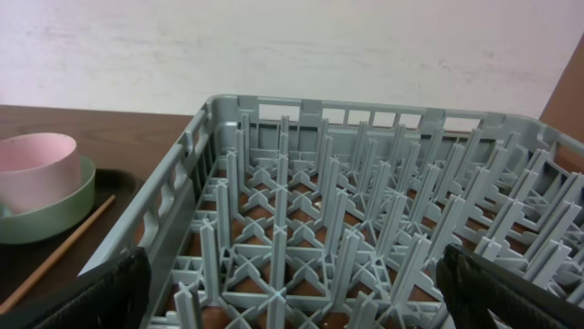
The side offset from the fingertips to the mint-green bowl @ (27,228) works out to 25 cm left.
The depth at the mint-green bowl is 28 cm.
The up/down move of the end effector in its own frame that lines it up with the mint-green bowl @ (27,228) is 10 cm down.
